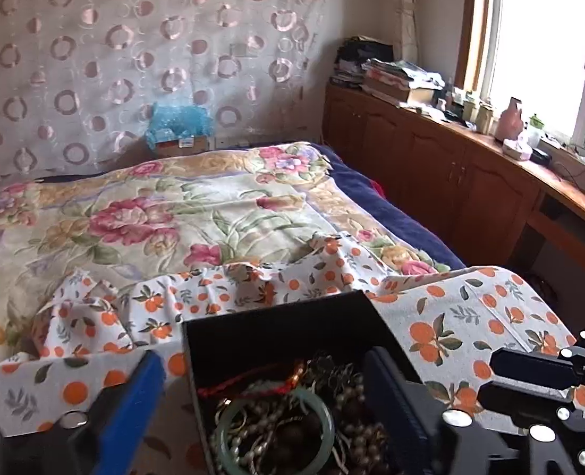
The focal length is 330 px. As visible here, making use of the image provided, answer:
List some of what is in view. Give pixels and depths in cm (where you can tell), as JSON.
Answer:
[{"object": "black open box", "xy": [266, 327], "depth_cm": 20.8}, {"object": "red cord", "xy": [245, 381]}, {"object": "floral bedspread", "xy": [160, 226], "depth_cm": 86.4}, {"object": "wooden cabinet run", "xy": [478, 184], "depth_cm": 122.9}, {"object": "orange-print cloth", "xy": [452, 327], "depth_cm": 28.3}]

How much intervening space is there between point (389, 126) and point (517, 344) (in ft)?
5.192

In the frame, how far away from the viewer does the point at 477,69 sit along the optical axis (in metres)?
1.532

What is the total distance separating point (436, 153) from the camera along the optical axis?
141.1cm

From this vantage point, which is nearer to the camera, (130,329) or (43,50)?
(130,329)

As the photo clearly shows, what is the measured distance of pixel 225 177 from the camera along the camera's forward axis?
1152 millimetres

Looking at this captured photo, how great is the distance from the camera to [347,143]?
201.3 centimetres

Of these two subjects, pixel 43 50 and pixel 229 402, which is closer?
pixel 229 402

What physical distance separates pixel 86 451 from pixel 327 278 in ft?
1.988

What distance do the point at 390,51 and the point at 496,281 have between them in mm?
1950

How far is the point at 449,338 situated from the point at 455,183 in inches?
50.12

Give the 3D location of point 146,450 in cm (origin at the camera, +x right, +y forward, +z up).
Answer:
(-9.2, 16.1, -13.5)

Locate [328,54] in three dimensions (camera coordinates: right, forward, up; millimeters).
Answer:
(258, 1919, 1211)

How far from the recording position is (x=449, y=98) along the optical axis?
1585mm

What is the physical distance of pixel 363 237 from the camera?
0.910 meters

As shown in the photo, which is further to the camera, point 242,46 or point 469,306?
point 242,46

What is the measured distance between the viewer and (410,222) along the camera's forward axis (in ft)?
3.330

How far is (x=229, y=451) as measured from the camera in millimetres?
162
